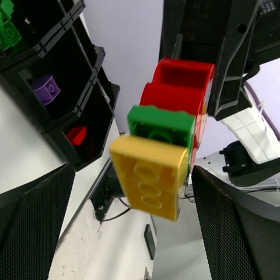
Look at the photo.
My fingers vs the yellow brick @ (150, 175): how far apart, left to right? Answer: Right by 1 cm
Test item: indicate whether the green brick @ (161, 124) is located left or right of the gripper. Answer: Right
